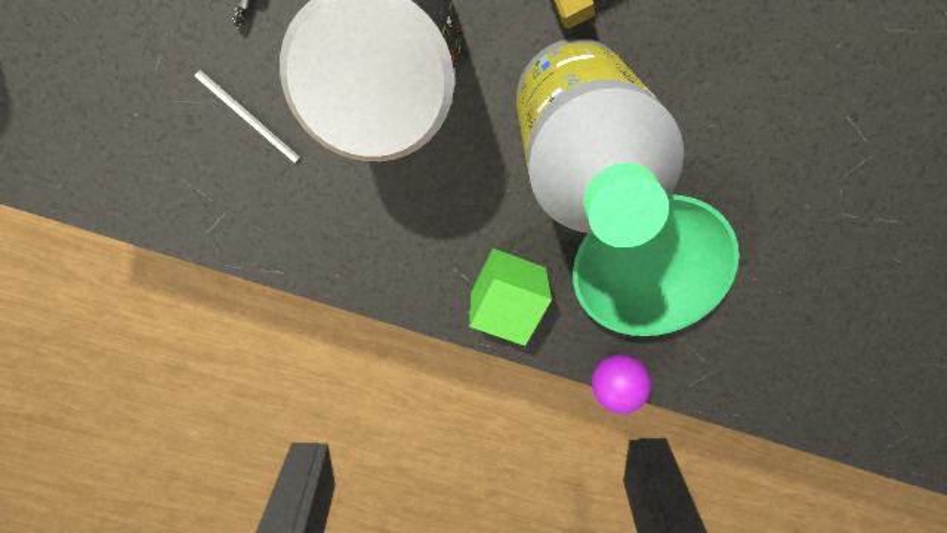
up/down move to align with the driver bit @ <246, 116> (tool frame) (cm; positive means up) = 1.8
the spot at pixel <895, 276> approach depth from the gripper tips (cm) = 26.0
TCP centering move for the bolt @ <240, 14> (cm; count left and up as positive) = [12.9, 7.6]
EE-frame delta to the bottle @ <597, 142> (cm; count left and up and forward as positive) = [-4.9, 4.3, 12.7]
lateral and vertical gripper move to the can @ <372, 73> (cm; positive means left and up) = [4.3, 6.6]
